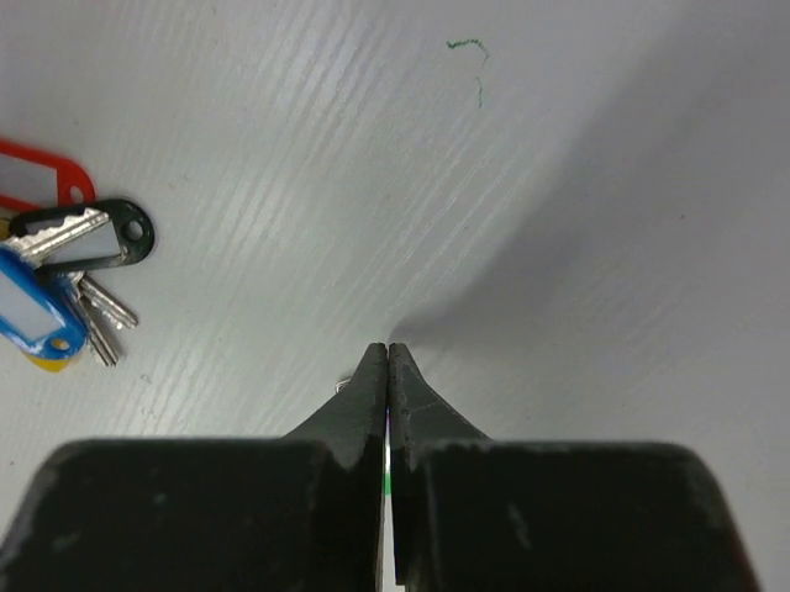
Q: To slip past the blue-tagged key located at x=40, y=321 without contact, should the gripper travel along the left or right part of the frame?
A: Right.
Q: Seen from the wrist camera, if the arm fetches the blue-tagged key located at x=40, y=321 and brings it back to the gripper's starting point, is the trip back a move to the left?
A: No.
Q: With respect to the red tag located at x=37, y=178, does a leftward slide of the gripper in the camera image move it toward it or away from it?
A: Toward it.
